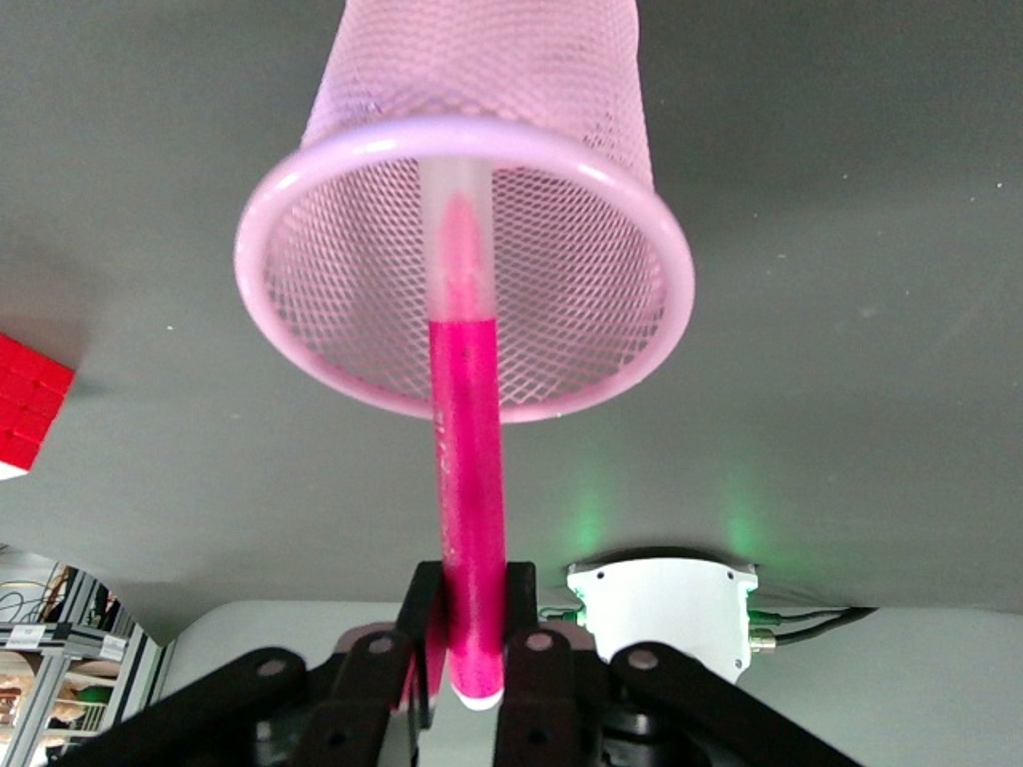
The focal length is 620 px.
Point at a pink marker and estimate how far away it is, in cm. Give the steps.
Position in the image: (467, 449)
Opposite edges: (435, 435), (500, 433)
Span in pixels = sqrt((500 - 435)**2 + (435 - 433)**2) = 65 px
Actual span ~ 1.4 cm
Distance = focal length * actual span / span in pixels = 620 * 1.4 / 65 = 13.4 cm
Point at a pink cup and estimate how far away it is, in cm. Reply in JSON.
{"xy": [306, 320], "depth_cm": 13.9}
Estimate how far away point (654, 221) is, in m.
0.102
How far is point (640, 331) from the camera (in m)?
0.138
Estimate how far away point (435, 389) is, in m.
0.129
